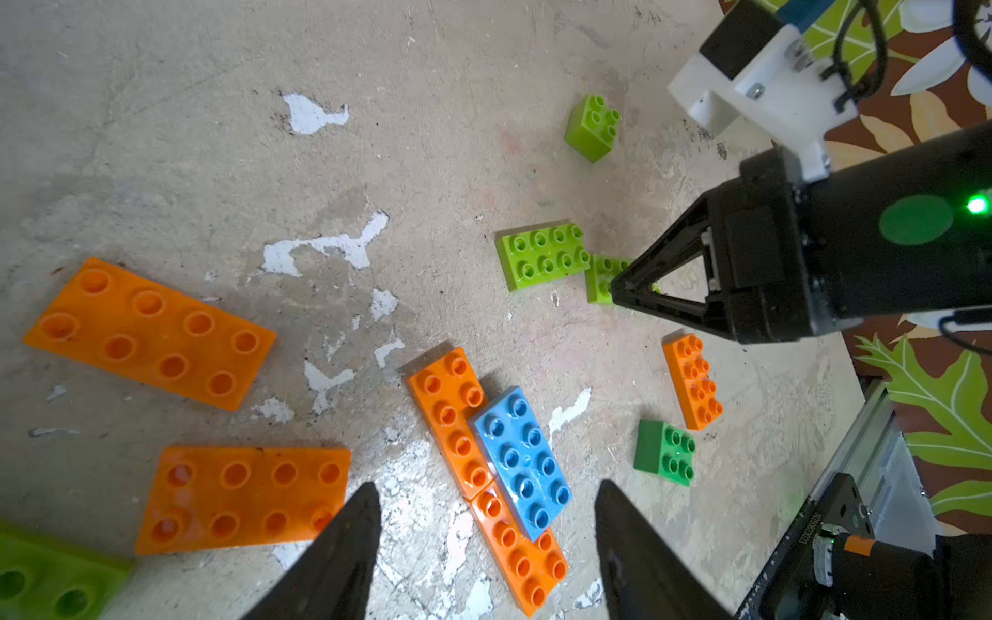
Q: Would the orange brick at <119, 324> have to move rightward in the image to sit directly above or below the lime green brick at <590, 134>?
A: Yes.
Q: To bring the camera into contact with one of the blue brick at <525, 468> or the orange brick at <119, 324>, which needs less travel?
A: The orange brick.
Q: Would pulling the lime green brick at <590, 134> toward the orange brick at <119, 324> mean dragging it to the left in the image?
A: Yes.
